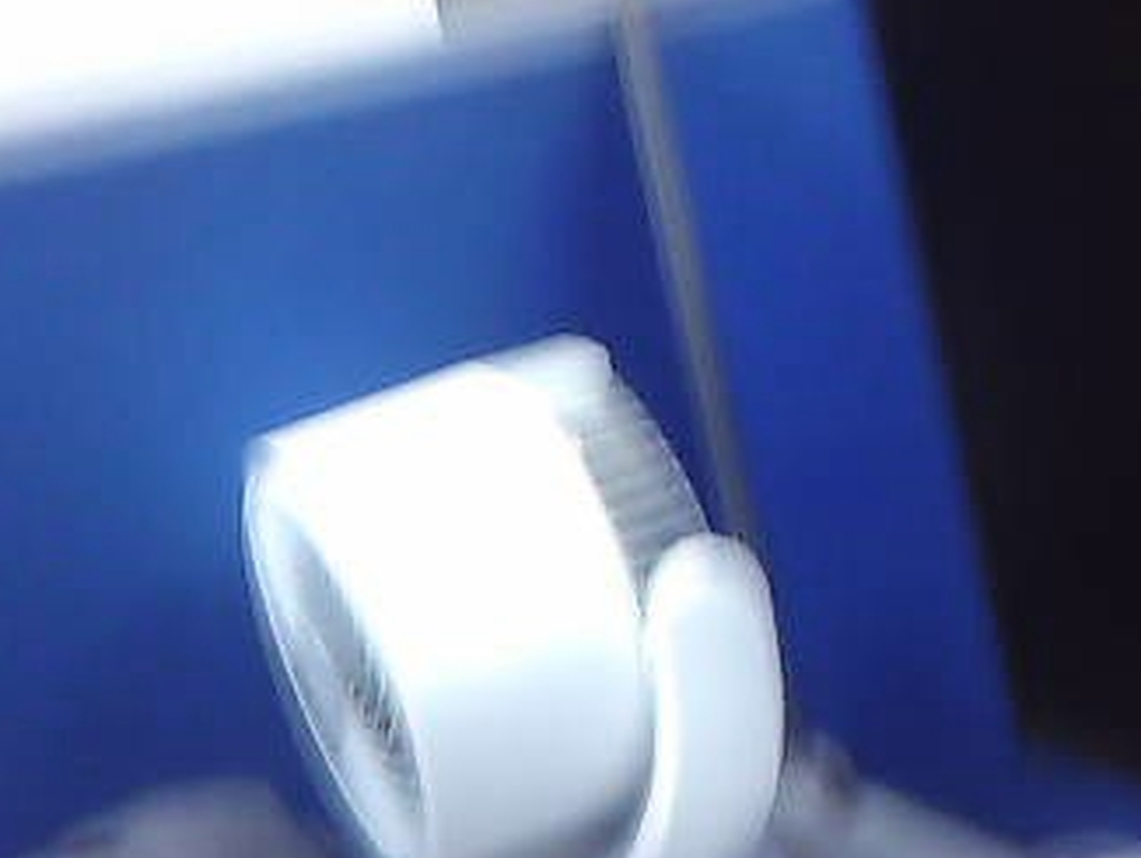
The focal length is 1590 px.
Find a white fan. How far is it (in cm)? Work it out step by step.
Position in the image: (530, 667)
Edge pixels: (346, 808), (775, 646)
Span in pixels = √((775 − 346)² + (808 − 646)²) = 459 px
Real span ≈ 17.9 cm
Distance = focal length × real span ÷ span in pixels = 1590 × 17.9 ÷ 459 = 62.0 cm
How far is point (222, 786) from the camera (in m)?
0.749
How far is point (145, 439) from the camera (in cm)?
70.7
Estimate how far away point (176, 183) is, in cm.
69.6
